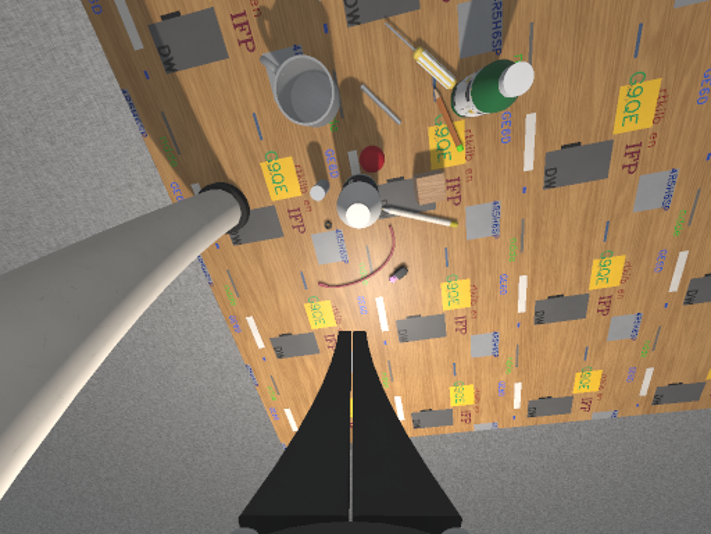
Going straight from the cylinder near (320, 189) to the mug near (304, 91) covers 0.155 meters.
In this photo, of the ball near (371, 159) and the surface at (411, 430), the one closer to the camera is the ball near (371, 159).
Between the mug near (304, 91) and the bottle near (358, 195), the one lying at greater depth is the mug.
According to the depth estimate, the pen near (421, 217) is 0.509 meters from the camera.
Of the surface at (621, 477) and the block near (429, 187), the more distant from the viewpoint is the surface at (621, 477).
